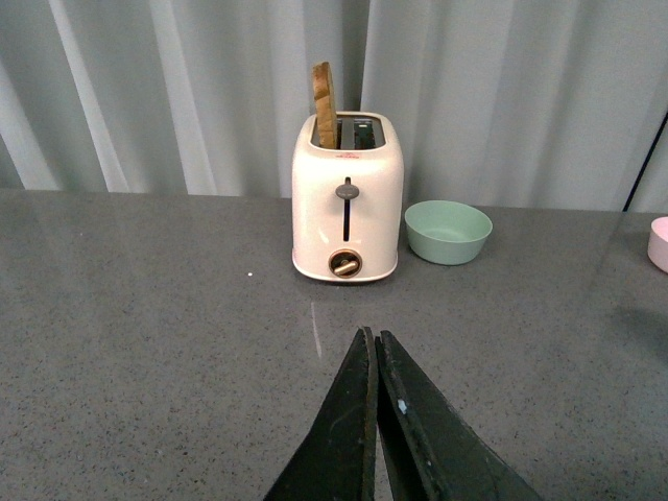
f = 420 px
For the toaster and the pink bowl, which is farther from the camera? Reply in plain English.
I'd go with the pink bowl.
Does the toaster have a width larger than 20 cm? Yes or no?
No.
